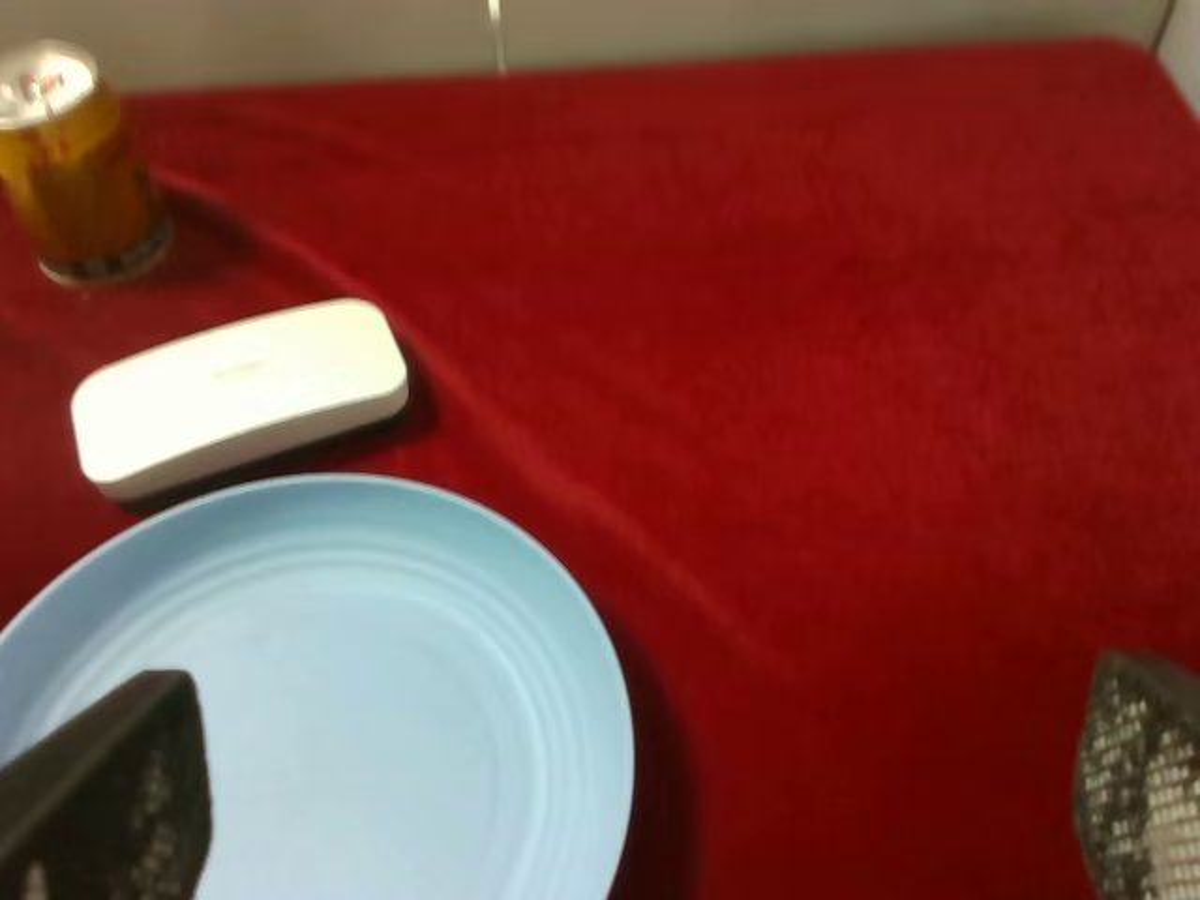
Operator: Longest side of the bar — how long?
Robot: Around 5.1 in long.
Operator: How far into the scene is the bar, counting from the camera?
Robot: I'd say 17.7 in.
Operator: Along the viewing direction, how far away is the plate?
Robot: About 15.7 in from the camera.
